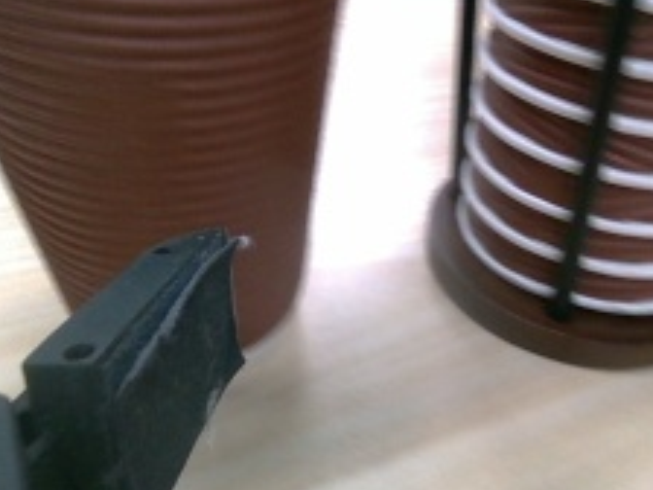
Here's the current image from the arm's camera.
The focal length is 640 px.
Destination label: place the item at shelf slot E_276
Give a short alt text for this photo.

Robot gripper near ridged brown cups on a pale wooden surface

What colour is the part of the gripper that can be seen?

Black or dark grey

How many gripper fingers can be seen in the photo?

There is one gripper finger in view.

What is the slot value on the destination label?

E_276

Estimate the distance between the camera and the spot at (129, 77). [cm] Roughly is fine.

12 cm

